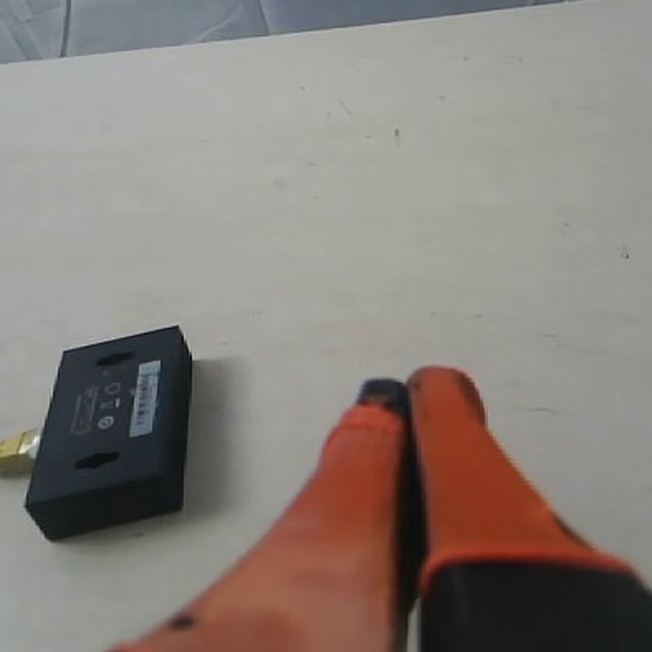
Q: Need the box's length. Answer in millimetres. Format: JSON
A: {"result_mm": 85}
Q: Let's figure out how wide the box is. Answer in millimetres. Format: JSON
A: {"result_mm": 58}
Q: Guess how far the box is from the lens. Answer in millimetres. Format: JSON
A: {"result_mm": 331}
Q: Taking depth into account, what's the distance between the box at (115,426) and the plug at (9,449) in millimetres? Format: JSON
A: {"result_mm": 54}
